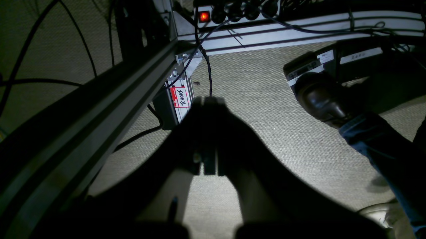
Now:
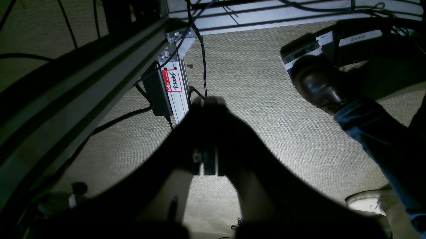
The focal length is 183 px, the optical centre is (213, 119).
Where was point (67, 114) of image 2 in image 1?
[92, 139]
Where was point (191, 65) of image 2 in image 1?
[198, 82]
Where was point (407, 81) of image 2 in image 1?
[411, 95]
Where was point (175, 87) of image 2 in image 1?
[183, 103]
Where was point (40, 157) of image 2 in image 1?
[69, 179]
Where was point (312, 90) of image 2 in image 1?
[316, 106]
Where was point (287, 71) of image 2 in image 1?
[291, 87]
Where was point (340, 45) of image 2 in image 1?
[341, 62]
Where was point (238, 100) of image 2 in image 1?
[243, 115]
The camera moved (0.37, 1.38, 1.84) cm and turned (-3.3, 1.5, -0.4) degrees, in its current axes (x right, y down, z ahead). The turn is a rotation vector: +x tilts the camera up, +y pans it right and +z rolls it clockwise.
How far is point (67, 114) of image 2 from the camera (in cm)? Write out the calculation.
Match in image 1: (92, 139)
Lens distortion: small
Without the rotation = (92, 139) rotated by (3.3, -1.5, 0.4) degrees = (85, 128)
Parallax in x = 85 − 67 = 18 px
Pixels from centre = 85 − 213 = -128 px
Depth = (focal length × move right − pixels from centre × move ahead) / parallax = (183 × 0.37 − (-128) × 1.84) / 18 = (67.71 − (-235.52)) / 18 = 303.23 / 18 = 16.8 cm
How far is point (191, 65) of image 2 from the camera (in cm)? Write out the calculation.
Match in image 1: (198, 82)
Lens distortion: small
Without the rotation = (198, 82) rotated by (3.3, -1.5, 0.4) degrees = (193, 71)
Parallax in y = 71 − 65 = 6 px, too small to triangulate
Estimated depth ≈ 57.2 cm
